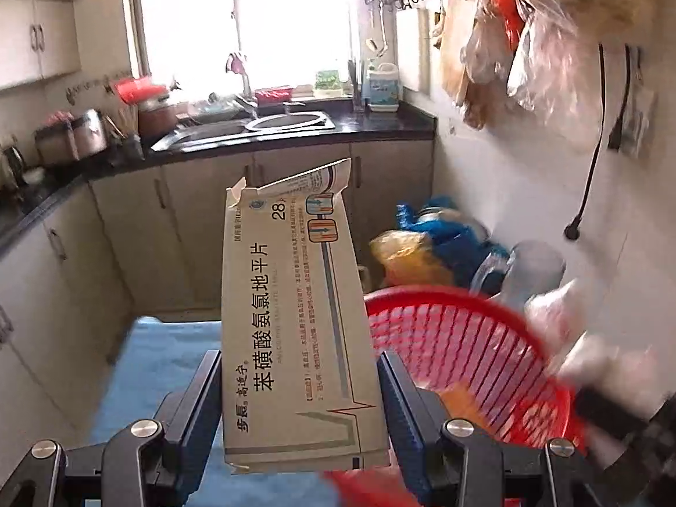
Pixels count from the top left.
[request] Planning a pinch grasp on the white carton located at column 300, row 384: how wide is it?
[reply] Something like 4.9 centimeters.
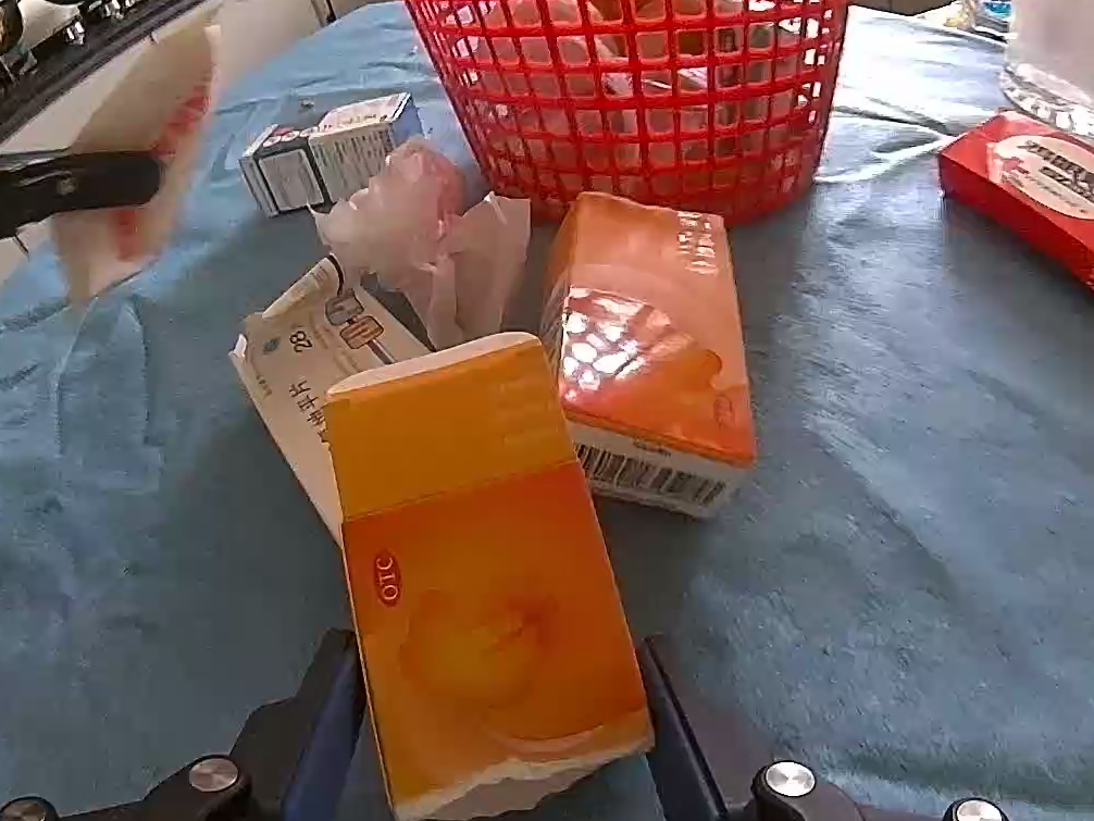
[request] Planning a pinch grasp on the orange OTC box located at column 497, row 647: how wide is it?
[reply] Something like 4.3 centimeters.
